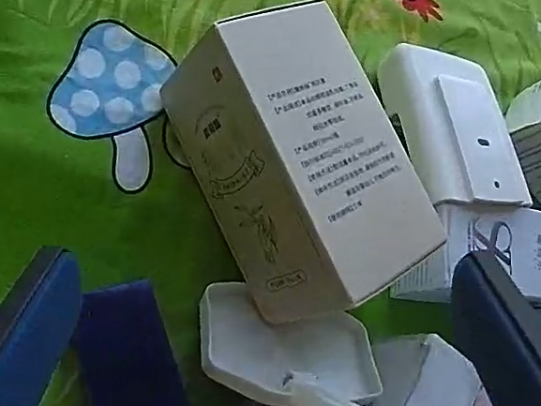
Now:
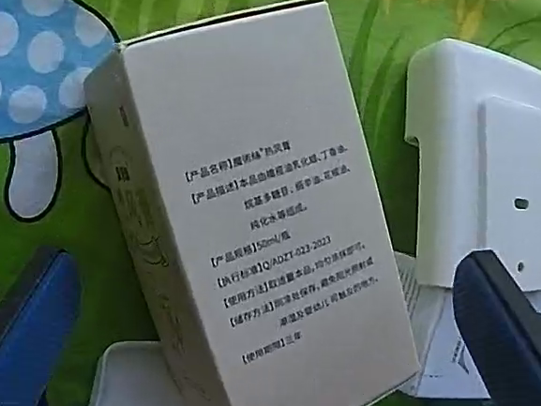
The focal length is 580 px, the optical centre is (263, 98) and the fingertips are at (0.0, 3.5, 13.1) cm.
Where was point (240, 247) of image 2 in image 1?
[310, 141]
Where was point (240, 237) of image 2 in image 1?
[309, 135]
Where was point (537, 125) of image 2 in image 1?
[481, 94]
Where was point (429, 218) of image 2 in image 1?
[420, 162]
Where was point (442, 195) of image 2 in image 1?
[424, 144]
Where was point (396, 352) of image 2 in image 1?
[426, 222]
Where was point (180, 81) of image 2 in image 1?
[252, 42]
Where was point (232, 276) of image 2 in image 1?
[309, 160]
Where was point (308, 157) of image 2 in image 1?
[337, 88]
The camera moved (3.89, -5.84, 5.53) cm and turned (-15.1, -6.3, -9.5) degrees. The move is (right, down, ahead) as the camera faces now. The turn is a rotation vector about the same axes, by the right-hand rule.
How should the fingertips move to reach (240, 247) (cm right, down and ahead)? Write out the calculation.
Same point in image 1: (310, 141)
Lens distortion: small
Without the rotation = (310, 141) rotated by (15.1, 6.3, 9.5) degrees = (381, 0)
Shift in y = 0 - 247 = -247 px
Pixels from centre = 0 - 98 = -98 px
Depth = (focal length × move down - pixels from centre × move ahead) / shift = (580 × (-5.84) - (-98) × 5.53) / (-247) = (-3387.2 - (-541.94)) / (-247) = -2845.26 / (-247) = 11.5 cm
Right of the camera = (x - centre x) × depth / focal length = (240 - 263) × 11.5 / 580 = -0.5 cm
Down from the camera = (y - centre y) × depth / focal length = (247 - 98) × 11.5 / 580 = 3.0 cm
Offset = (right, down, depth) - fingertips = (-0.5, 3.0, 11.5) - (0.0, 3.5, 13.1) = (-0.5, -0.5, -1.6) cm
Between the fingers? yes
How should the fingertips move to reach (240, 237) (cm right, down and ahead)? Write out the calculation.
Same point in image 1: (309, 135)
Lens distortion: small
Without the rotation = (309, 135) rotated by (15.1, 6.3, 9.5) degrees = (381, -7)
Shift in y = -7 - 237 = -244 px
Pixels from centre = -7 - 98 = -105 px
Depth = (focal length × move down - pixels from centre × move ahead) / shift = (580 × (-5.84) - (-105) × 5.53) / (-244) = (-3387.2 - (-580.65)) / (-244) = -2806.55 / (-244) = 11.5 cm
Right of the camera = (x - centre x) × depth / focal length = (240 - 263) × 11.5 / 580 = -0.5 cm
Down from the camera = (y - centre y) × depth / focal length = (237 - 98) × 11.5 / 580 = 2.8 cm
Offset = (right, down, depth) - fingertips = (-0.5, 2.8, 11.5) - (0.0, 3.5, 13.1) = (-0.5, -0.7, -1.6) cm
Between the fingers? maybe
